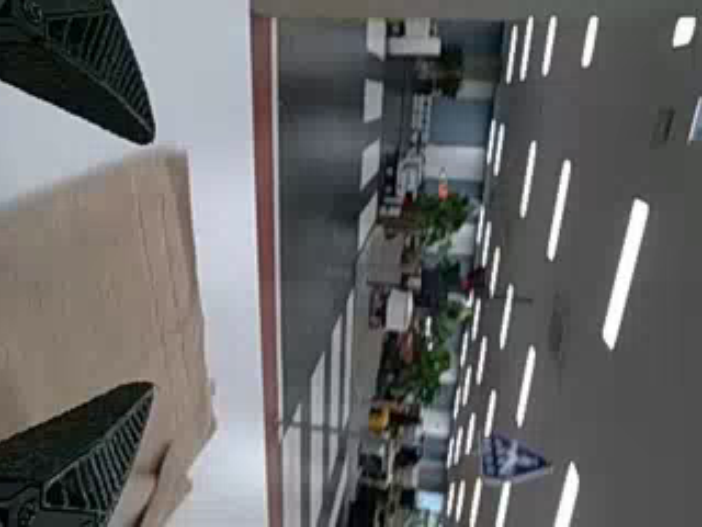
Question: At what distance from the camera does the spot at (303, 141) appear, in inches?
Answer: 146.3 in or so.

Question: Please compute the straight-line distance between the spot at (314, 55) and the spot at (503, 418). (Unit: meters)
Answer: ~6.885 m

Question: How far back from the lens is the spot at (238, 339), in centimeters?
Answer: About 60.9 cm.

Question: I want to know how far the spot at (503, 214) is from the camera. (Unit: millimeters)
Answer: Estimated at 10694 mm.

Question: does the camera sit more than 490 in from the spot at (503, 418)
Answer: No.

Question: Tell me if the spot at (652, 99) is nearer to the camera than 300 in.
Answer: Yes.

